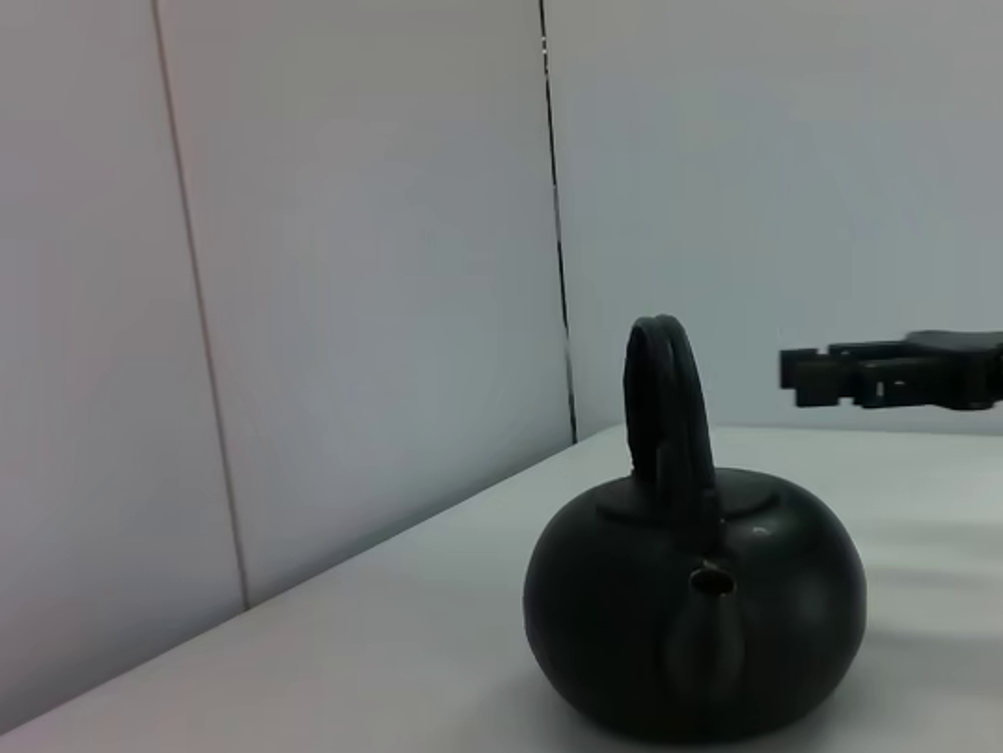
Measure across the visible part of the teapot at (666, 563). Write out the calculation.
Physical size ≈ 11.6 cm
Edge pixels: (541, 666), (775, 475)
Apparent size = √((775 - 541)² + (666 - 475)²) = 302 px
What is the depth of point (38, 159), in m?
0.510
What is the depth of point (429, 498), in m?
0.785
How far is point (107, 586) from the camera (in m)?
0.554
